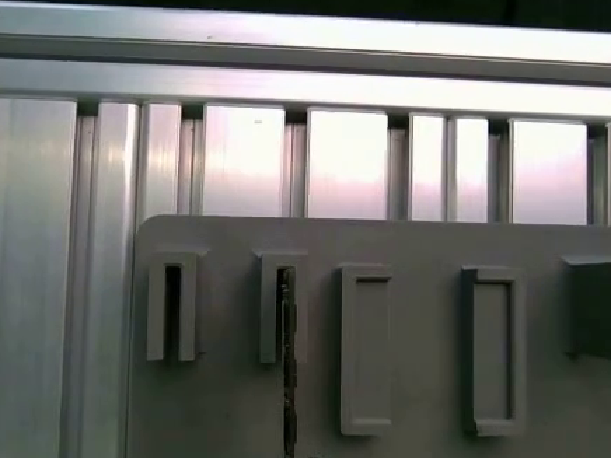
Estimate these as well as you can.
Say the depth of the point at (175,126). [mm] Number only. 206
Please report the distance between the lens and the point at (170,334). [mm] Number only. 182
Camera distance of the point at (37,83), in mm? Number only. 199
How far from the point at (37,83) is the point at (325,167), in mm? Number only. 112
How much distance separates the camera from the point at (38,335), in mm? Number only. 191
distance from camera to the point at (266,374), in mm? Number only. 197
